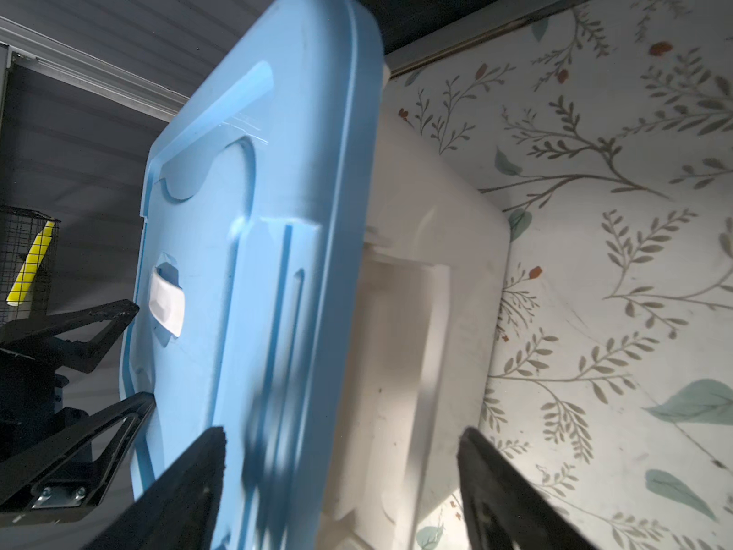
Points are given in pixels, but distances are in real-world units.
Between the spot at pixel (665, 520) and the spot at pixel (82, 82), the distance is 32.8 inches.
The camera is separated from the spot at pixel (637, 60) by 7.1 inches.
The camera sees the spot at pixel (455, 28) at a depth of 11.0 inches.
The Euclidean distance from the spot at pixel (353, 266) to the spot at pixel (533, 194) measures 6.9 inches.
